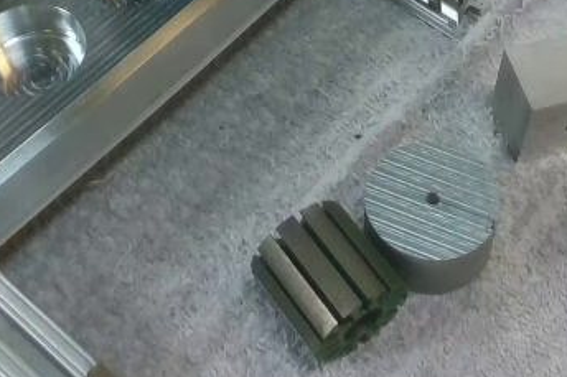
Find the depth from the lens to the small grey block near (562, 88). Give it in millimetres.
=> 365
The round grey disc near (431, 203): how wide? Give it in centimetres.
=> 4.4
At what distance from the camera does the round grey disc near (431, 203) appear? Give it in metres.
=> 0.348
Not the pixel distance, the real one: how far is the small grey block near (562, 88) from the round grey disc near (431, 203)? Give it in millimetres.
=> 66
